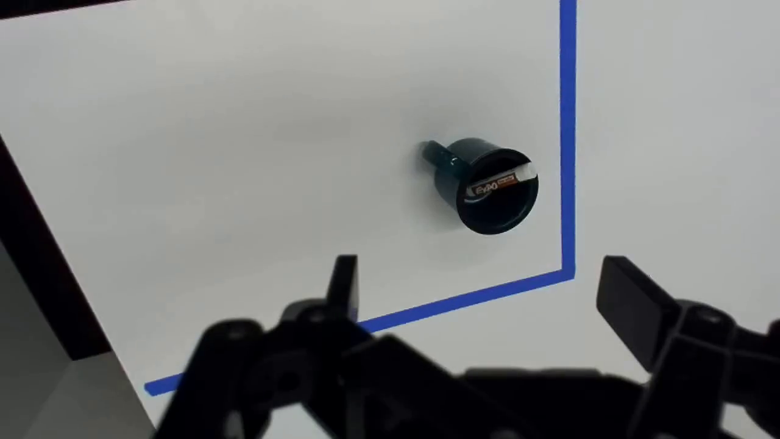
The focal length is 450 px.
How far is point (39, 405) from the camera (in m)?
1.238
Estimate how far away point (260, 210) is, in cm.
55.2
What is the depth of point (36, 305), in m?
1.488
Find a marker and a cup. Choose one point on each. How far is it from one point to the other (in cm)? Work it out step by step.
Marker: at (503, 180), depth: about 51.4 cm
Cup: at (496, 217), depth: about 53.7 cm
Offset across the image: about 4.2 cm
Depth offset = 53.7 - 51.4 = 2.3 cm
Total distance = sqrt(offset across the image^2 + depth offset^2) = sqrt(4.2^2 + 2.3^2) = 4.8 cm
